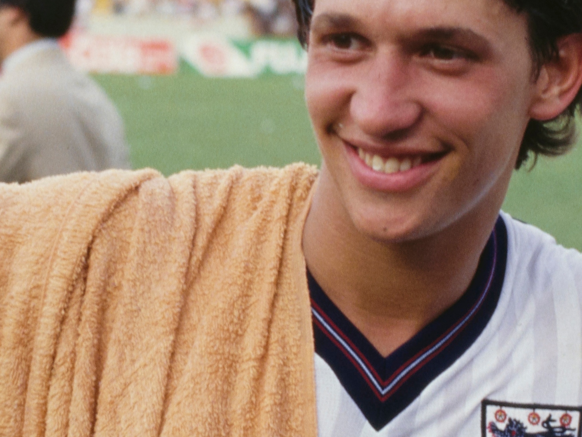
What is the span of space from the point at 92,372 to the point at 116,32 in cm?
3326

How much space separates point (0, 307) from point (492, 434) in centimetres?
64

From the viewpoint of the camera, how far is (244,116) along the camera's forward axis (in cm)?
2152

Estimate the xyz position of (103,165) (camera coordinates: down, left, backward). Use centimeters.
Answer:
(-17, 59, -482)

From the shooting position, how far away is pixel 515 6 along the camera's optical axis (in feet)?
6.13

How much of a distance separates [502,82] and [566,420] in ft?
1.46

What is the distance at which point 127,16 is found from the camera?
36.2 meters

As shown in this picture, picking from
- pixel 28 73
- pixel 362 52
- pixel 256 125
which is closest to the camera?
pixel 362 52

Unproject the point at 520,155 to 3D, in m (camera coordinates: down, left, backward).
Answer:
(-0.09, -0.33, -2.16)

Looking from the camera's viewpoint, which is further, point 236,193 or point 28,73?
point 28,73

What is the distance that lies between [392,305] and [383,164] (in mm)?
202

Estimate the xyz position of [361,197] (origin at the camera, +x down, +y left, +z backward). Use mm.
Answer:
(-25, -86, -1865)

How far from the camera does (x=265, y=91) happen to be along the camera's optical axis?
26.8 meters

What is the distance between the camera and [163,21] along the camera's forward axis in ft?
115

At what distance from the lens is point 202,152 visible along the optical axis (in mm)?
16669

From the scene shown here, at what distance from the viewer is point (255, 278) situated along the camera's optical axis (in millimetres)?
1918

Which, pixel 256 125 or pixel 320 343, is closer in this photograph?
pixel 320 343

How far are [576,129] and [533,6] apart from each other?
1.74 feet

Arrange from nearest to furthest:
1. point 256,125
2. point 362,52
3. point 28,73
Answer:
1. point 362,52
2. point 28,73
3. point 256,125

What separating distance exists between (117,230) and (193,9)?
35.9 metres

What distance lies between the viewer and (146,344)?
183 centimetres

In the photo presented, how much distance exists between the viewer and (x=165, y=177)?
206 centimetres

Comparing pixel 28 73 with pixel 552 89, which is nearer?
pixel 552 89
